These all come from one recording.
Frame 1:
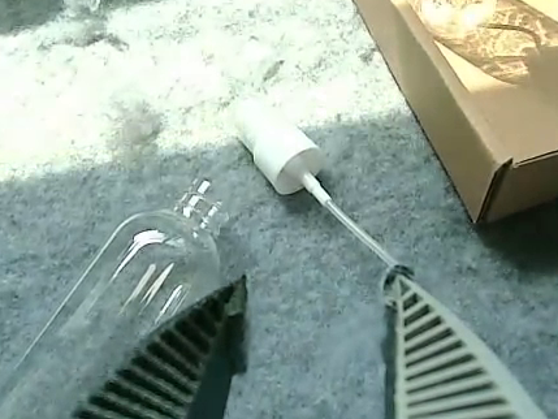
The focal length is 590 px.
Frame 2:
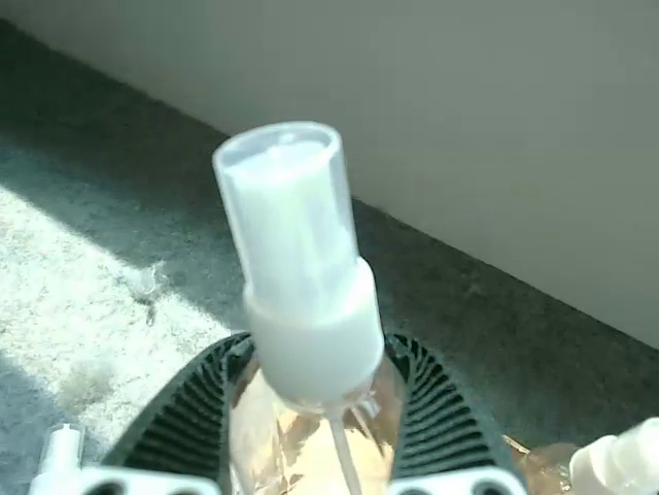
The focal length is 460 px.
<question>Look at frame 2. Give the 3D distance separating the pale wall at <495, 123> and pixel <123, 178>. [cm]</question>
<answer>29.1 cm.</answer>
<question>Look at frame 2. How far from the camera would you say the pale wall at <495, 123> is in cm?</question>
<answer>30.3 cm.</answer>
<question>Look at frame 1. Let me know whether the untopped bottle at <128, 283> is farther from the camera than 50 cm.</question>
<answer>No.</answer>
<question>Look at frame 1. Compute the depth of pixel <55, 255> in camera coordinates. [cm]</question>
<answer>23.3 cm.</answer>
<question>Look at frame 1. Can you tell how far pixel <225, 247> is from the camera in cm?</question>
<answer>22.5 cm.</answer>
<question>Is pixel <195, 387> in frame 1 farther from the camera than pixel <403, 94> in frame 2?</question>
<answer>No.</answer>
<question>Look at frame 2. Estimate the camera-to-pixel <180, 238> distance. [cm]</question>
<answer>34.8 cm.</answer>
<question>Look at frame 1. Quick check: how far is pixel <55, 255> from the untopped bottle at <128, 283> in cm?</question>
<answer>3.4 cm.</answer>
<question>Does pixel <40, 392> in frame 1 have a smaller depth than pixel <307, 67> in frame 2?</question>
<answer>Yes.</answer>
